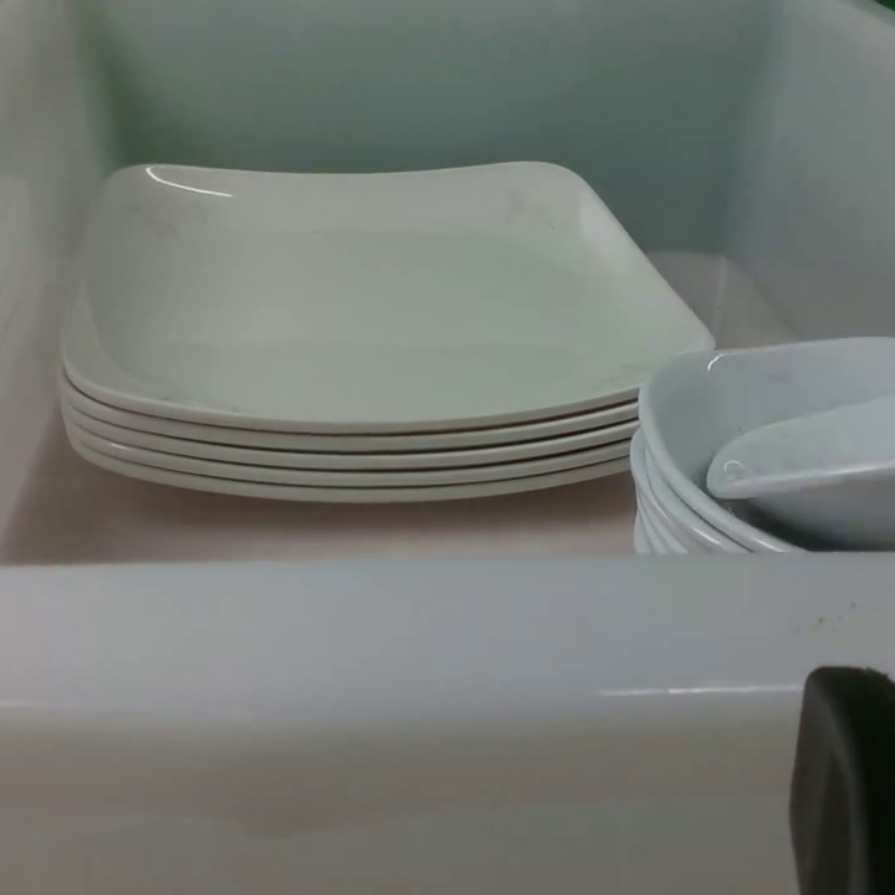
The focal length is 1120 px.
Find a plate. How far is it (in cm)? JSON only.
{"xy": [428, 300], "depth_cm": 46.6}
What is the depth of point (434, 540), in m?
0.37
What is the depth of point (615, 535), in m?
0.38
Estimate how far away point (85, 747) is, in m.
0.12
